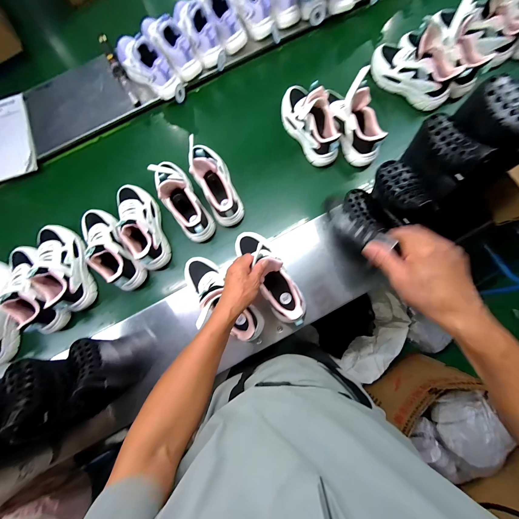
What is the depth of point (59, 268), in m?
0.57
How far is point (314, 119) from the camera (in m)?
0.61
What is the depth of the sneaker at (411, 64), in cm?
66.9
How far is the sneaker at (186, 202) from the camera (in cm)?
61.6
